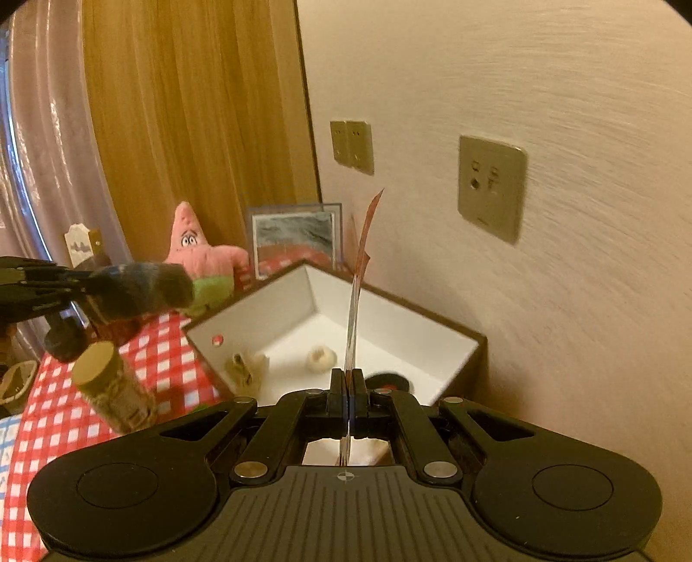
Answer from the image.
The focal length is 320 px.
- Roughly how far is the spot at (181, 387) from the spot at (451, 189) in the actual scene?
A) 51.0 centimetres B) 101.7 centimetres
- A
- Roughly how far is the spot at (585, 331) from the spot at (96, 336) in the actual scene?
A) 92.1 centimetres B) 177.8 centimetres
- A
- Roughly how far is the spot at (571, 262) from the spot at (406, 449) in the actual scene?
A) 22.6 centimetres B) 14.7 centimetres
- A
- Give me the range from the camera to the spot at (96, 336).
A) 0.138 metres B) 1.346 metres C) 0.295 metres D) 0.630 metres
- D
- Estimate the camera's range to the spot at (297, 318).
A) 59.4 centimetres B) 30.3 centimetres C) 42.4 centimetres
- A
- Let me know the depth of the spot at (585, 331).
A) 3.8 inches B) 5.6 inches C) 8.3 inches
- C
